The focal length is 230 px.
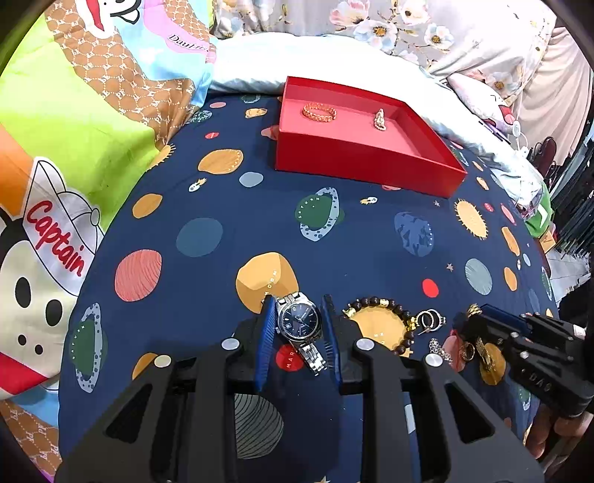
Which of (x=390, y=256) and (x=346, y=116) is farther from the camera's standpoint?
(x=346, y=116)

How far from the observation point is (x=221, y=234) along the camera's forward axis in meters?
0.18

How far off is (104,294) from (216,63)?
0.51m

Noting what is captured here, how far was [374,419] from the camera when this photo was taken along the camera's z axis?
42 mm

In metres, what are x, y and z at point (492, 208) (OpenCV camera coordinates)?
(0.340, -0.057, 0.286)

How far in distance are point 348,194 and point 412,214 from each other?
0.249 ft

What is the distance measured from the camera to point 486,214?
0.888ft

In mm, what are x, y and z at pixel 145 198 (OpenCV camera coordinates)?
(-156, -44, 194)

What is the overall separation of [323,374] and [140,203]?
0.743ft

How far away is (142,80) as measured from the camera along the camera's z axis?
0.23 m

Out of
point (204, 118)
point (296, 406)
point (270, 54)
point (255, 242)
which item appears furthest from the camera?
point (270, 54)

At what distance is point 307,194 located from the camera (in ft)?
0.73

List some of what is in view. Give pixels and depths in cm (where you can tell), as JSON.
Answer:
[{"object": "gold bracelet", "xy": [319, 112]}, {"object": "red tray", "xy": [408, 164], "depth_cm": 22.2}, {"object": "cartoon-print quilt", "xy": [56, 149]}, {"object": "blue dial", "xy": [300, 322], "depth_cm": 11.9}, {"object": "navy planet-print bedspread", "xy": [371, 242], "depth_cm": 20.1}]

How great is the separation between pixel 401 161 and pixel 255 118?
223 millimetres

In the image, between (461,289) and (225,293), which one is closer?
(225,293)

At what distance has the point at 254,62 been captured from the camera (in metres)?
0.40

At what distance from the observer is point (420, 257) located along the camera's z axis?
0.20 metres

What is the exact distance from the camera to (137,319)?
13.0cm
